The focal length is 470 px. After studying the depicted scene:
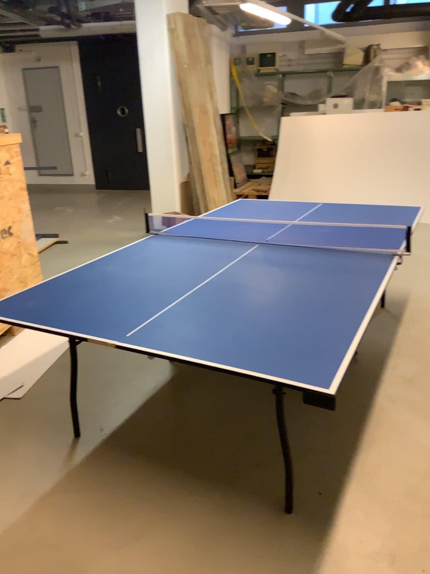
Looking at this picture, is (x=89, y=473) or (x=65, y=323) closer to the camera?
(x=65, y=323)

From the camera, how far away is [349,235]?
2.68 meters

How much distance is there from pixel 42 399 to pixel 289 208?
1.88 metres

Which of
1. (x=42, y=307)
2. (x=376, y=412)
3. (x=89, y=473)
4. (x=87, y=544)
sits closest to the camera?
(x=87, y=544)

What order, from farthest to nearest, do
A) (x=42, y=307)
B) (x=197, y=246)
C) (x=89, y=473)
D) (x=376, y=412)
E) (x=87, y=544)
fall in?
(x=197, y=246) > (x=376, y=412) > (x=89, y=473) > (x=42, y=307) > (x=87, y=544)

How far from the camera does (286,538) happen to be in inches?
69.0

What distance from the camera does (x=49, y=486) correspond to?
6.66ft

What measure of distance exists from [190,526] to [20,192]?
2.70 m

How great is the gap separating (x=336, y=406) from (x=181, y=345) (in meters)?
1.28

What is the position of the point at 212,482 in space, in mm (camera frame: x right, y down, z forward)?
(-6, 861, 2025)

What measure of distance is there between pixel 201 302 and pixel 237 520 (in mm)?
857

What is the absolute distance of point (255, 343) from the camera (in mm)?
1600

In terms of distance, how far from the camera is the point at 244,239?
2.74 m

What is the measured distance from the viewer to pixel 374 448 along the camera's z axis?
218cm

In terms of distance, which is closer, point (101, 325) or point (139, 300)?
point (101, 325)

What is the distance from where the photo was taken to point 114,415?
2.50m

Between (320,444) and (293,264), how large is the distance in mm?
864

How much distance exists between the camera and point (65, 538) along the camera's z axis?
178 centimetres

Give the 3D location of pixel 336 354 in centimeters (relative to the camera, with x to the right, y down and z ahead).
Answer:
(38, 23, 149)

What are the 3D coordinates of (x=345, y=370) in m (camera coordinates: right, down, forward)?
(0.74, 0.51, 2.69)

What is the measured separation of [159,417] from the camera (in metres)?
2.47

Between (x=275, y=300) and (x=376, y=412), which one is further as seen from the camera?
(x=376, y=412)

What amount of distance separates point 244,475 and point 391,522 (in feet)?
1.99
